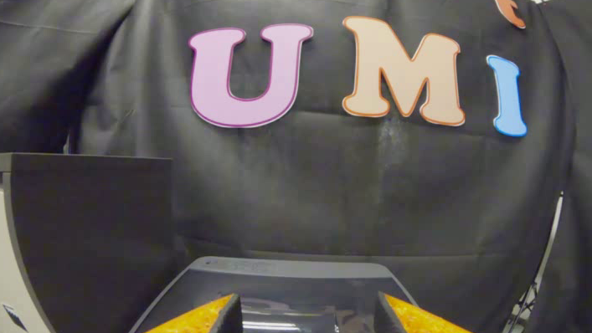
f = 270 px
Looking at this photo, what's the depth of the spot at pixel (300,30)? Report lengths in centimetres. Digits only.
48.3
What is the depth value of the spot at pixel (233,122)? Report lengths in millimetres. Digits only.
489
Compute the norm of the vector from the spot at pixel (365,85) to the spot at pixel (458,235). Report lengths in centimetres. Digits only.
38.2
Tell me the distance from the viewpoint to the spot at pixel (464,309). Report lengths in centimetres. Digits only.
45.5
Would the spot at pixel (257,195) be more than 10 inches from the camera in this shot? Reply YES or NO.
YES
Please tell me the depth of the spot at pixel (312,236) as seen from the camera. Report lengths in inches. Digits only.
18.9
